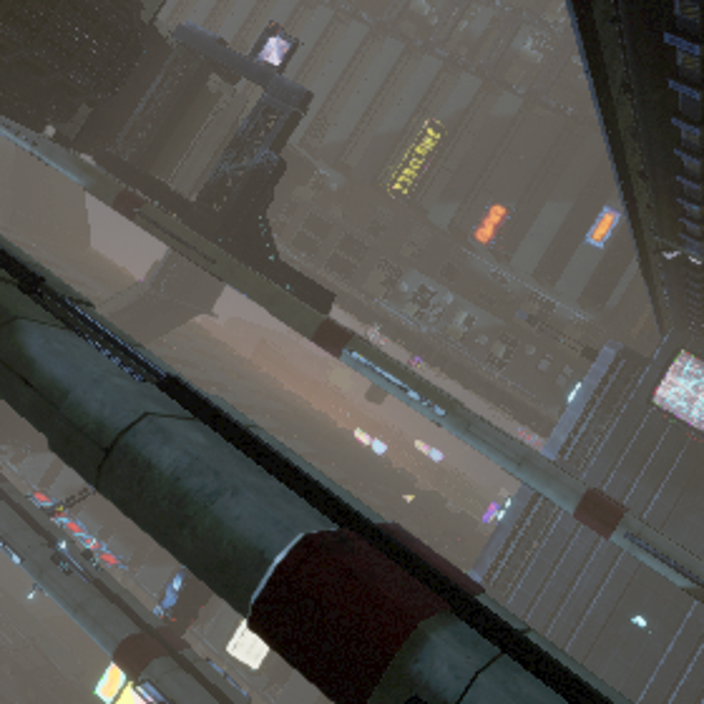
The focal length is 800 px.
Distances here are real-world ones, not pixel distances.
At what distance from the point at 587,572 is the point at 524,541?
2869mm

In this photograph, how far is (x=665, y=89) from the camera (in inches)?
465

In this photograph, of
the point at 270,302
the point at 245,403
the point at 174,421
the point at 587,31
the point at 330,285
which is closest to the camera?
the point at 174,421

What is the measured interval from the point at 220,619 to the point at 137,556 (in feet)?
24.5

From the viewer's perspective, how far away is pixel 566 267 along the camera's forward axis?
43.6 m

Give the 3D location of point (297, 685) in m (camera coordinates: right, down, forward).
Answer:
(-2.65, 18.81, 48.62)

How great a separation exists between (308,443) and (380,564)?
49.2 m

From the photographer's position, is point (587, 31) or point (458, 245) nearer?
point (587, 31)

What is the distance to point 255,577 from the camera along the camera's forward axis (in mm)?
6310

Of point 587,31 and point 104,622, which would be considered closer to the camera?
point 587,31

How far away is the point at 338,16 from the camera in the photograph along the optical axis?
52.8m

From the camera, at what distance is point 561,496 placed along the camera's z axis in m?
20.5

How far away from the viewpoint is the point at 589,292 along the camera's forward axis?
142ft

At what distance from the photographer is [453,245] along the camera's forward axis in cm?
4976

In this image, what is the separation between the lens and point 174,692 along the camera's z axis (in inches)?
949

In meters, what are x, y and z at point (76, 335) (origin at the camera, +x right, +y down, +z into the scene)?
(-2.64, -0.20, 8.41)

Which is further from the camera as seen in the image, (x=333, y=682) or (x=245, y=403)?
(x=245, y=403)

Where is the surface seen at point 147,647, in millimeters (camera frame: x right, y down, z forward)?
(-5660, 8391, 25073)

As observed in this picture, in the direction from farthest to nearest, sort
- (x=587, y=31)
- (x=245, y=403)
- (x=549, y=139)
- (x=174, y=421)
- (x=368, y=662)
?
(x=245, y=403) → (x=549, y=139) → (x=587, y=31) → (x=174, y=421) → (x=368, y=662)

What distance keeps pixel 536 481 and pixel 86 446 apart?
15.7 metres

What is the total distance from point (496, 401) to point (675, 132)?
113 feet

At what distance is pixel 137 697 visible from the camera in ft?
83.2

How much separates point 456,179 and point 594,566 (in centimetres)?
2452
